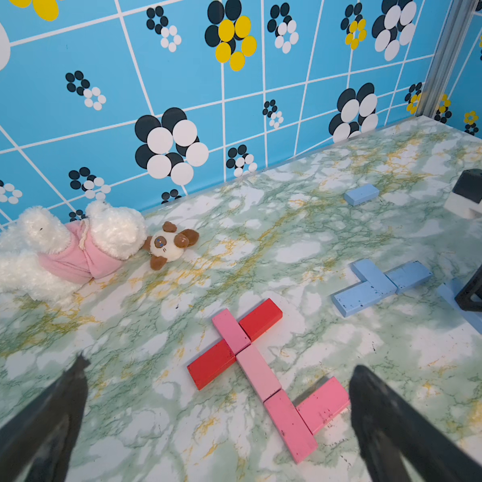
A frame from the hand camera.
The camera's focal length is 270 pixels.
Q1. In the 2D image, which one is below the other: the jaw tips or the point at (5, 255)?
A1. the jaw tips

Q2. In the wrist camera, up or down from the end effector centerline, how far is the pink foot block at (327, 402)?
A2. down by 22.5 cm

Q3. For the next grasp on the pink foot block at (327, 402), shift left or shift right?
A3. right

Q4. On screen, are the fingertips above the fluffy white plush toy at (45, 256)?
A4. no

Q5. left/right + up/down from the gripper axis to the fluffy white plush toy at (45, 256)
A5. left by 24.8 cm / down by 13.0 cm

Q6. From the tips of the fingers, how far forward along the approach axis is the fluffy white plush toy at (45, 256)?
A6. approximately 27.7 cm

